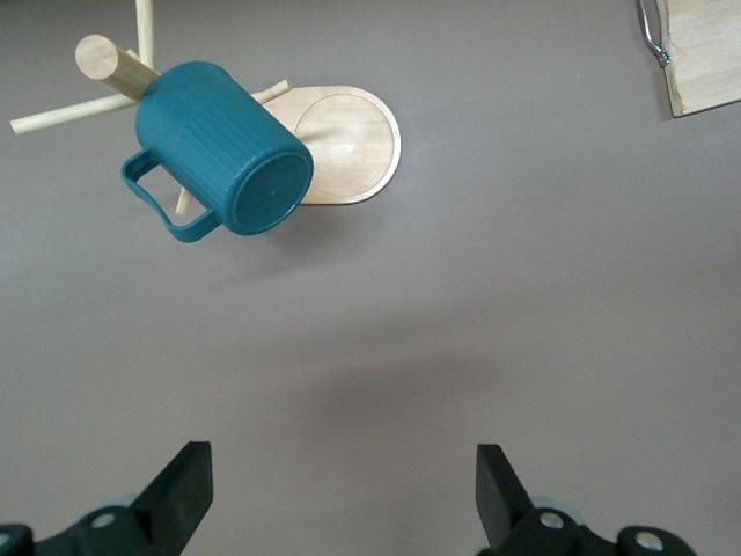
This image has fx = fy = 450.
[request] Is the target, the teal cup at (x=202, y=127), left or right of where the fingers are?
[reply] Easy: left.
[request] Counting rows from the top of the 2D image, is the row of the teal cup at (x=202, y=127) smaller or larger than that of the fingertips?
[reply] The row number is smaller for the teal cup at (x=202, y=127).
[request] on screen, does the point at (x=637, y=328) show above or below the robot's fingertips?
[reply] The point at (x=637, y=328) appears above the robot's fingertips in the picture.
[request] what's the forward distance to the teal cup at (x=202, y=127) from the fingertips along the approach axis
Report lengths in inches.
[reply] Around 5.0 inches forward.
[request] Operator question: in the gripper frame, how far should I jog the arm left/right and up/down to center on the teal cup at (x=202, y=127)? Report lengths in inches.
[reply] Move the gripper 3.8 inches left and 5.8 inches up.
